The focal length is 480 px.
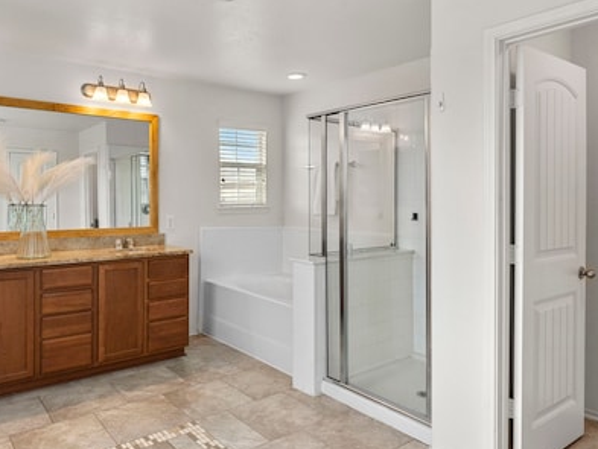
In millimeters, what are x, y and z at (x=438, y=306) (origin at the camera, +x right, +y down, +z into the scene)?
(689, 404, 2504)

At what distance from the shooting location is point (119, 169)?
401 centimetres

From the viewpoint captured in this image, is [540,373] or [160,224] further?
[160,224]

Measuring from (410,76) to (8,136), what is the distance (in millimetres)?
3175

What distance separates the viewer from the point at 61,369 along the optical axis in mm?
3322

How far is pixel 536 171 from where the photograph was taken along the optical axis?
2.37 m

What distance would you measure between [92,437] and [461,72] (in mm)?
2710

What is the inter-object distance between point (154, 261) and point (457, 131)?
2476 millimetres

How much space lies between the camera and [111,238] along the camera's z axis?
157 inches

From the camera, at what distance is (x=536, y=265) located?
2.38m

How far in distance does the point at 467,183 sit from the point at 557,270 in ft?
2.25

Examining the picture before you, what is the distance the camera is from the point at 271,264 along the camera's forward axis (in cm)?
512

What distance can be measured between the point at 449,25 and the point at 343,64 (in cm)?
167

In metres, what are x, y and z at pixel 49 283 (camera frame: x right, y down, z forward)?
(-1.72, 0.41, 3.24)

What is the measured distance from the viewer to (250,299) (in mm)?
4108

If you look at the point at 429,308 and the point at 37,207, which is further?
the point at 37,207

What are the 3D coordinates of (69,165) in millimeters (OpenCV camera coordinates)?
(-1743, -450, 3521)

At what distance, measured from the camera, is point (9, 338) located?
10.1 ft

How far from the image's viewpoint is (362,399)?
3.09 m

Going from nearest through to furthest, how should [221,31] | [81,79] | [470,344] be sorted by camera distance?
1. [470,344]
2. [221,31]
3. [81,79]

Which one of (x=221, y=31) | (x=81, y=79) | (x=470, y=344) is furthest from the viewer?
(x=81, y=79)

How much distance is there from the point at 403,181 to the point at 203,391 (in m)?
1.95

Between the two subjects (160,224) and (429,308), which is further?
(160,224)
